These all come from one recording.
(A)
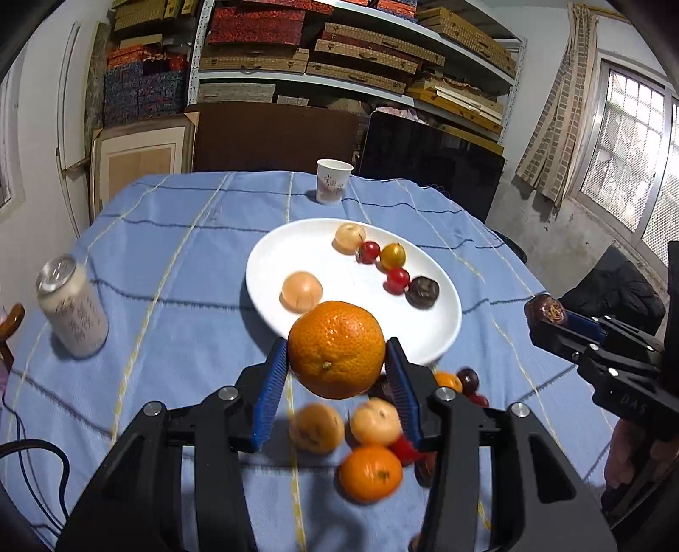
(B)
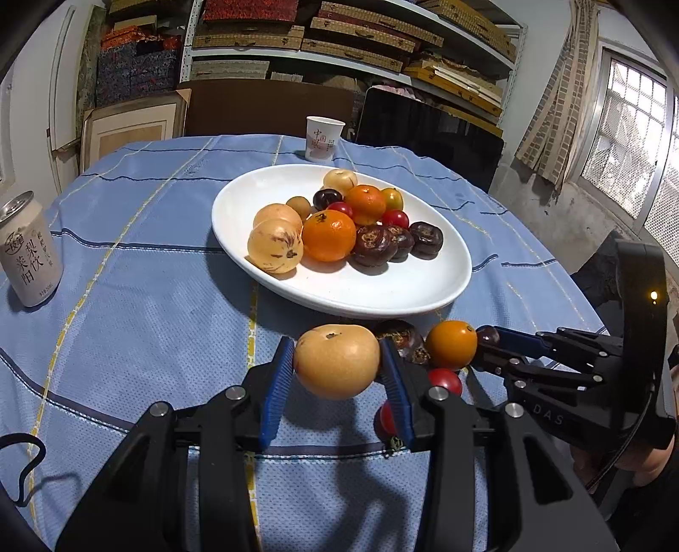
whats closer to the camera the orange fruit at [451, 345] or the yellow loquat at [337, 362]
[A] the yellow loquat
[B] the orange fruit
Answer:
A
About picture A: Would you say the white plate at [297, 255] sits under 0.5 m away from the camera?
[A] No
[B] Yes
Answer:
B
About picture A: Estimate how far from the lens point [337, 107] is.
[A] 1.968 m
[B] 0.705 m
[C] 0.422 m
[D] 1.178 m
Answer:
D
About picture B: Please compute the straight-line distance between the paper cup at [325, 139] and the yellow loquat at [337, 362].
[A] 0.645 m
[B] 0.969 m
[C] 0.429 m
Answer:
C
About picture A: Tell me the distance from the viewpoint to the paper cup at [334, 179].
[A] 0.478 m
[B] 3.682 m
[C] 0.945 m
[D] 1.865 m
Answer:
A
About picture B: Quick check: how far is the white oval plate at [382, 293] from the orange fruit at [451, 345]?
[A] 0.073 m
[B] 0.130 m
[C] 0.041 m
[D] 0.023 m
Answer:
A
